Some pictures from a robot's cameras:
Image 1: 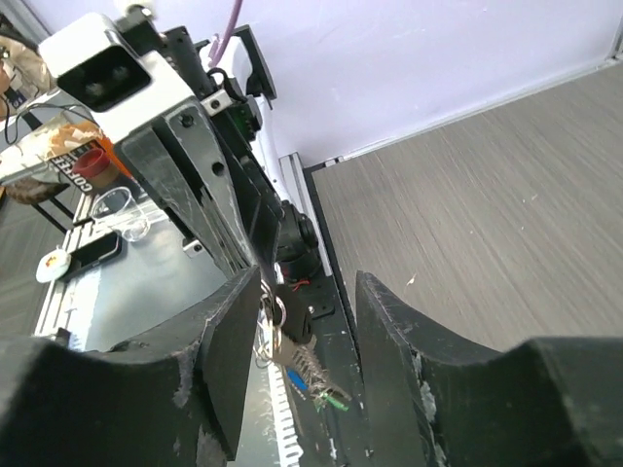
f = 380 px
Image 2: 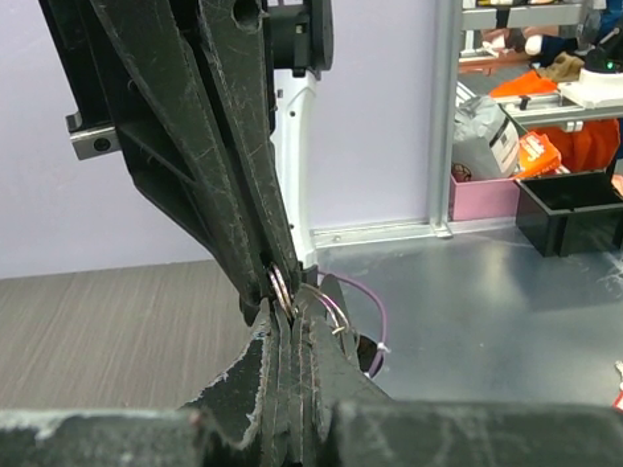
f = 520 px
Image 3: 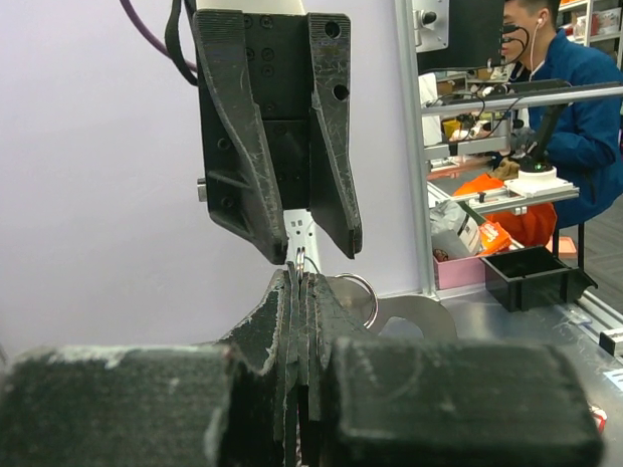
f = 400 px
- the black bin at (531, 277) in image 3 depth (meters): 0.734
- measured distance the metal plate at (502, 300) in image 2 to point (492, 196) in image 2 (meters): 0.218
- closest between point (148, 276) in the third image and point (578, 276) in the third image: point (578, 276) in the third image
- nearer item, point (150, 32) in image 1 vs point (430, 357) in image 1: point (430, 357) in image 1
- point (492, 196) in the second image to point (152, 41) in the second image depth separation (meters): 0.701
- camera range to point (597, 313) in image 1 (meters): 0.472
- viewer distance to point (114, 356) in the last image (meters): 0.034
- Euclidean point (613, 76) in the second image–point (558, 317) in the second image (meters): 0.813
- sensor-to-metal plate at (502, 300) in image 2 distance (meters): 0.684
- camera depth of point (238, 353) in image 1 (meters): 0.112
